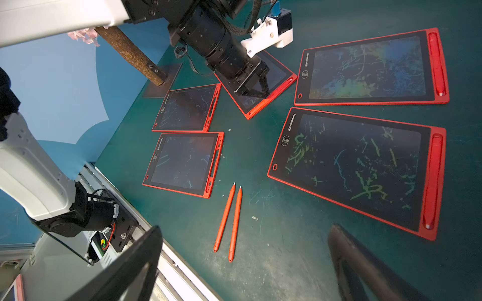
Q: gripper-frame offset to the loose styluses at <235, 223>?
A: 1.2 centimeters left, 17.8 centimeters down, 15.2 centimeters forward
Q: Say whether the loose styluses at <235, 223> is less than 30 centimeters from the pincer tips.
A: yes
